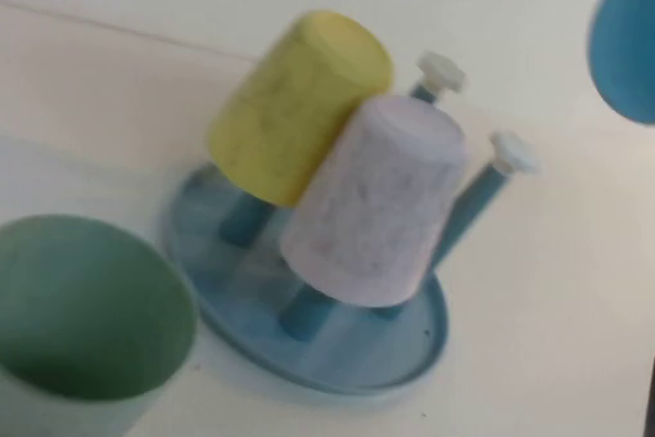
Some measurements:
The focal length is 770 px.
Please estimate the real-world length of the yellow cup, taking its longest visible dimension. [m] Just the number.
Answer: 0.108
